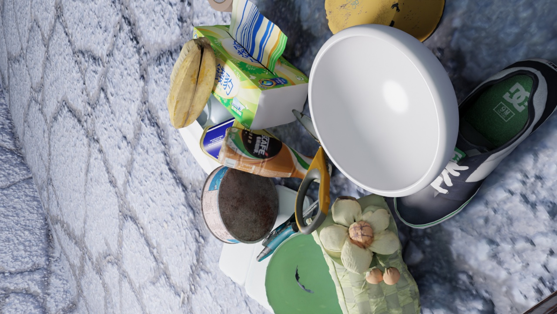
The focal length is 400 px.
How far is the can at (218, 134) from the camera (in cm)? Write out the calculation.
Edge pixels: (203, 152), (264, 130)
Real span ≈ 11.0 cm
Apparent span = √((264 - 203)² + (152 - 130)²) = 65 px
Distance = focal length · real span / apparent span = 400 · 11.0 / 65 = 67.7 cm
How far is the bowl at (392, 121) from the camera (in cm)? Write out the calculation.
Edge pixels: (382, 25), (382, 196)
Real span ≈ 17.7 cm
Apparent span = 196 - 25 = 171 px
Distance = focal length · real span / apparent span = 400 · 17.7 / 171 = 41.4 cm
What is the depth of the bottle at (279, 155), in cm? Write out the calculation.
Edge pixels: (221, 145), (327, 170)
Real span ≈ 16.2 cm
Apparent span = √((327 - 221)² + (170 - 145)²) = 109 px
Distance = focal length · real span / apparent span = 400 · 16.2 / 109 = 59.4 cm
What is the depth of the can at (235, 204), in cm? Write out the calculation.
Edge pixels: (201, 203), (278, 203)
Real span ≈ 12.4 cm
Apparent span = 278 - 201 = 77 px
Distance = focal length · real span / apparent span = 400 · 12.4 / 77 = 64.4 cm
